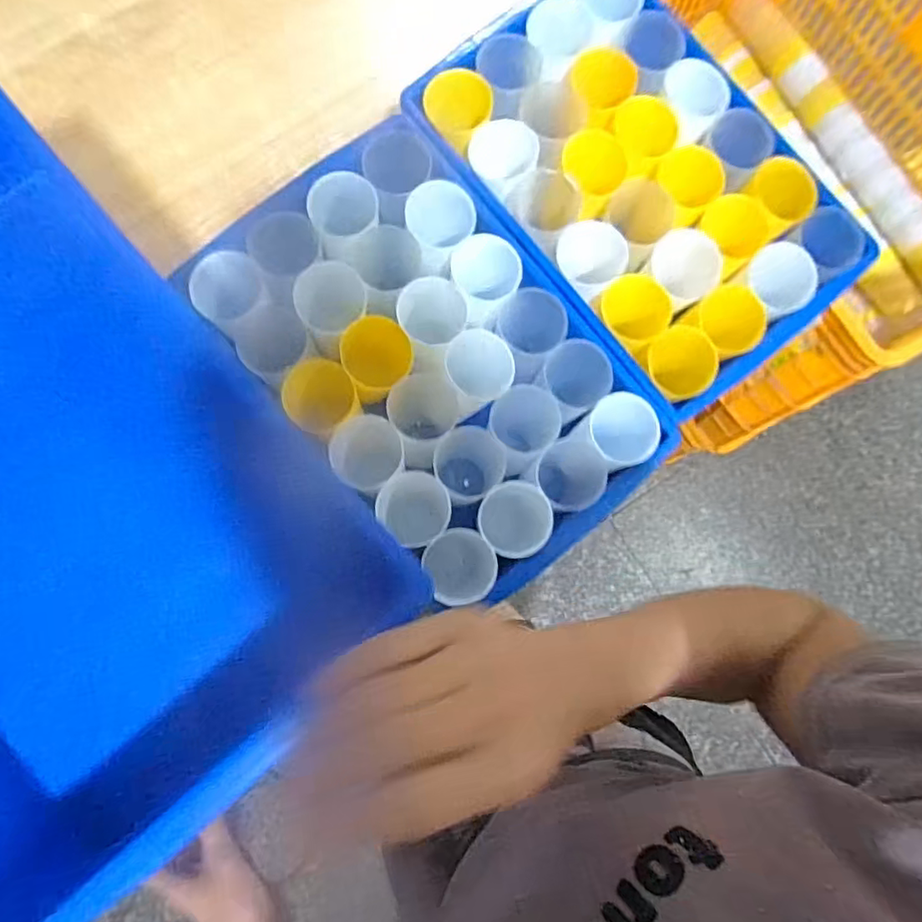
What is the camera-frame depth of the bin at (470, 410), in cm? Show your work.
Edges: (288, 186), (583, 539)
True span across the view ≈ 44.4 cm
Apparent span = √((583 − 288)² + (539 − 186)²) = 460 px
Focal length ≈ 590 px
Distance = focal length × true span ÷ apparent span = 590 × 44.4 ÷ 460 = 56.9 cm
